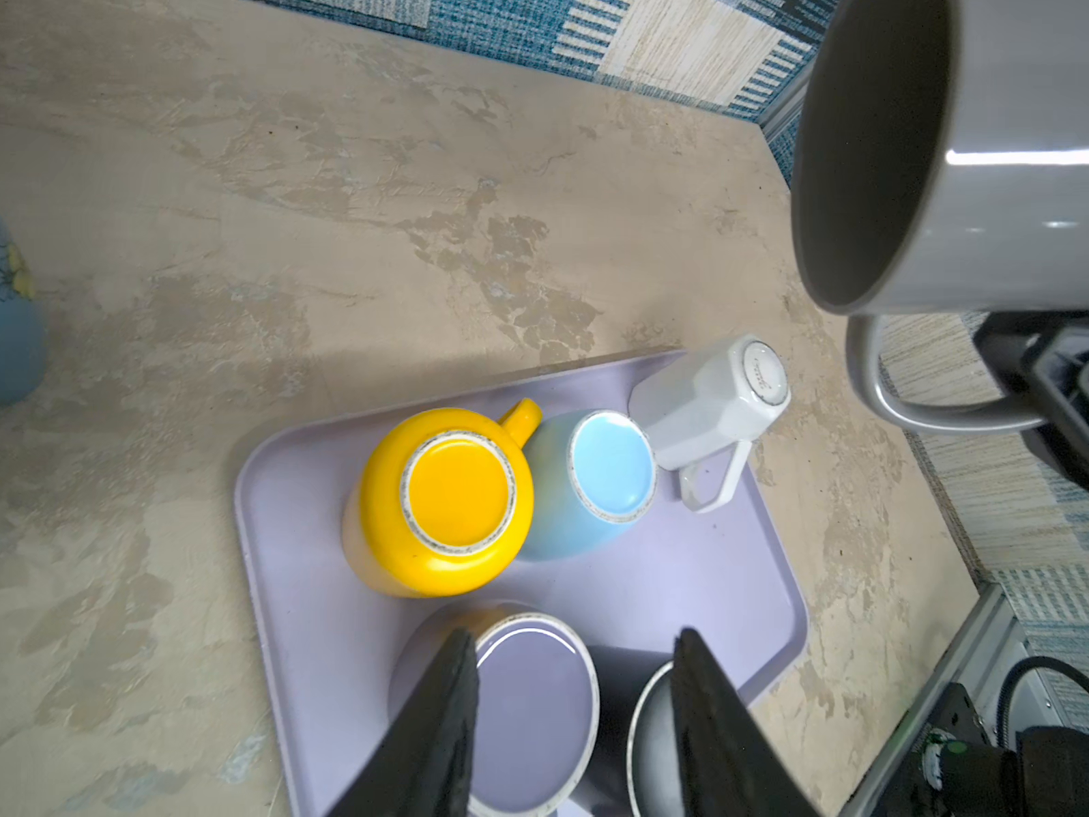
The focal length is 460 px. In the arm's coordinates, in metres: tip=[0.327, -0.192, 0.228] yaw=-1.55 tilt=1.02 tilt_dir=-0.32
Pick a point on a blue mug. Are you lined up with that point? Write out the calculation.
Blue mug: at (586, 451)
Where the gripper would land if it went straight down: (408, 650)
Error right in the image ≈ 0.057 m
Error up in the image ≈ 0.085 m
Image right, in the arm's axes = (cos(yaw), sin(yaw)) = (cos(-1.55), sin(-1.55)) = (0.021, -1.000)
Image up, in the arm's axes = (-sin(yaw), cos(yaw)) = (1.000, 0.021)
Move = error right · image right + error up · image up = 0.057 · (0.021, -1.000) + 0.085 · (1.000, 0.021) = (0.086, -0.055) m
Goal = tip + move = (0.327, -0.192) + (0.086, -0.055) = (0.413, -0.247) m
Length of the move = √(0.086² + (-0.055)²) = 0.102 m
Lined up (within 0.02 m)? 0.102 ≥ 0.02, so no
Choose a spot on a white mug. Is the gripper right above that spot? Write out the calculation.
White mug: at (709, 403)
Where the gripper would land if it went straight down: (408, 650)
Error right in the image ≈ 0.162 m
Error up in the image ≈ 0.141 m
Image right, in the arm's axes = (cos(yaw), sin(yaw)) = (cos(-1.55), sin(-1.55)) = (0.021, -1.000)
Image up, in the arm's axes = (-sin(yaw), cos(yaw)) = (1.000, 0.021)
Move = error right · image right + error up · image up = 0.162 · (0.021, -1.000) + 0.141 · (1.000, 0.021) = (0.144, -0.159) m
Goal = tip + move = (0.327, -0.192) + (0.144, -0.159) = (0.471, -0.351) m
Length of the move = √(0.144² + (-0.159)²) = 0.215 m
Lined up (within 0.02 m)? 0.215 ≥ 0.02, so no
